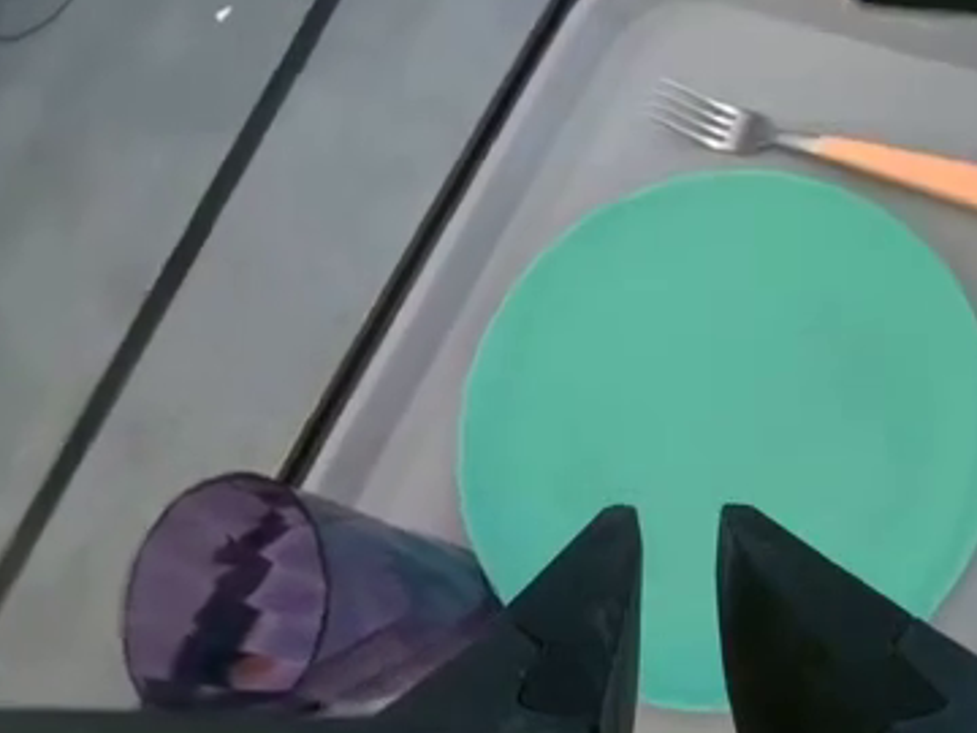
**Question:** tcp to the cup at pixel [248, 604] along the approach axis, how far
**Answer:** Looks like 19.4 cm.

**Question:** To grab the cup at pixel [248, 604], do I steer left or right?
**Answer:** The answer is left.

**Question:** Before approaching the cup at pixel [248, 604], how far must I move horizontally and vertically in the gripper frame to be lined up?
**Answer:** Go 14.2 cm to the left and 13.5 cm down.

